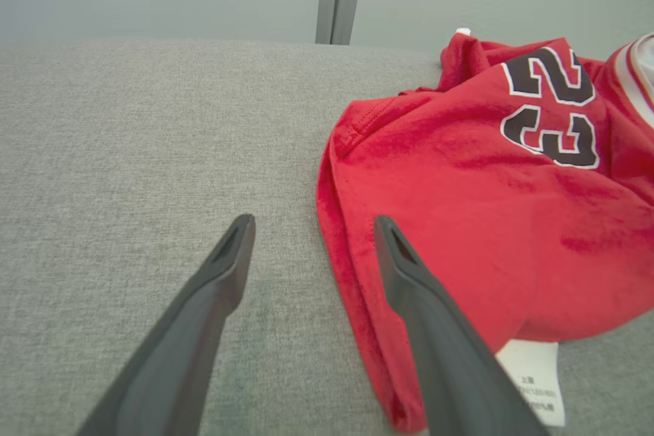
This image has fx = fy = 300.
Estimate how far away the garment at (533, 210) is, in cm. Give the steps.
Actual size ≈ 19.6 cm
Edge pixels: (448, 46), (598, 333)
Size in pixels = √((598 − 448)² + (333 − 46)²) = 324 px
Depth = focal length × actual size / size in pixels = 300 × 19.6 / 324 = 18.1 cm
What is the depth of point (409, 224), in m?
0.154
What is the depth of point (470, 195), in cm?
16.9
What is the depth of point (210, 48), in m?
0.293
